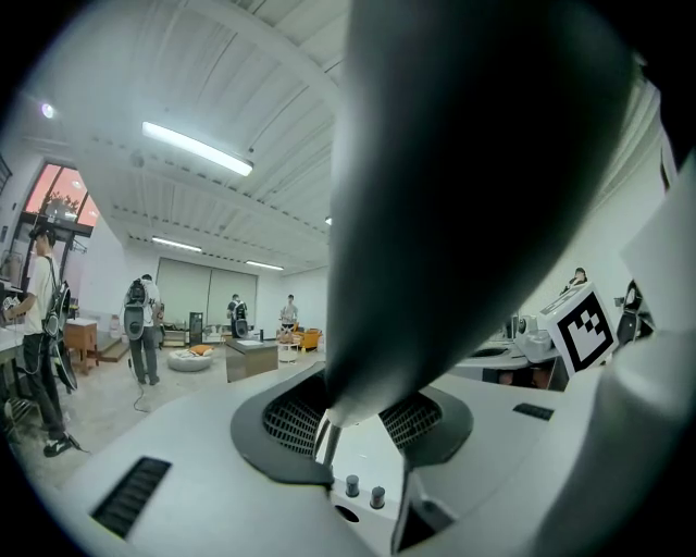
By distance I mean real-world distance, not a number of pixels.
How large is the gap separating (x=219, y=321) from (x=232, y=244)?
2.684 meters

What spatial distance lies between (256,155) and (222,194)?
0.828 m

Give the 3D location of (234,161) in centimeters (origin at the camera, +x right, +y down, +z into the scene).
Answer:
(-109.1, -115.3, 116.9)

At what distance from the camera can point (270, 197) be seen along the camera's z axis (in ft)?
7.323

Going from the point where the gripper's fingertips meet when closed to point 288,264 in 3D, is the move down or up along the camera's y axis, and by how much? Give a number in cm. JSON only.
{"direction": "up", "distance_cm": 60.6}

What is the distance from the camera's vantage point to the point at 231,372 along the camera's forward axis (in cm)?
189.8

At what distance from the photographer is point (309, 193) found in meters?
2.228

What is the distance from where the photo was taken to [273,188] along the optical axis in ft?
6.752

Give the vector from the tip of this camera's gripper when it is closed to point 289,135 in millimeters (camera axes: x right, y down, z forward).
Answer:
(-616, -1565, 1194)

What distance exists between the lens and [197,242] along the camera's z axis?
3.111 metres

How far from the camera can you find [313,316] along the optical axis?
16.943ft

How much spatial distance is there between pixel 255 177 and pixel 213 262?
4055mm

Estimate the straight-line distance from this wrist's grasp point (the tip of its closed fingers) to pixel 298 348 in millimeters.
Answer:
4966

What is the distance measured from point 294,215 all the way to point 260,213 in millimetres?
634

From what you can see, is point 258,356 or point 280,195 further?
point 280,195

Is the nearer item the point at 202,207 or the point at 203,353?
the point at 202,207

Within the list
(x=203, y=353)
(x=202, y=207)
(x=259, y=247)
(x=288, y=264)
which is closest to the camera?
(x=202, y=207)

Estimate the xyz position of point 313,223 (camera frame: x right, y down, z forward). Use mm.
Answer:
(-692, -1155, 3085)

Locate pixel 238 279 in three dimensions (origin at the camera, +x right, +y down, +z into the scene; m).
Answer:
(-3.798, -0.114, 5.055)

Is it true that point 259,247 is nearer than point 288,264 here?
Yes

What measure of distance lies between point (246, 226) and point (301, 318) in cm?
345.6

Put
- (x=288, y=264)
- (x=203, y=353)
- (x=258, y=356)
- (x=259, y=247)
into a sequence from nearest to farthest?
(x=258, y=356) → (x=203, y=353) → (x=259, y=247) → (x=288, y=264)

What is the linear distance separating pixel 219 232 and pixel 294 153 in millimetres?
2705

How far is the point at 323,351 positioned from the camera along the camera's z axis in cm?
449.6

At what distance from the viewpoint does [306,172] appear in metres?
1.837

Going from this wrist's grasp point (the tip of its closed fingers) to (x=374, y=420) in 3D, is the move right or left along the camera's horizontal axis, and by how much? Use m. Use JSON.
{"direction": "right", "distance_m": 0.149}

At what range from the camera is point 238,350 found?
5.926 feet
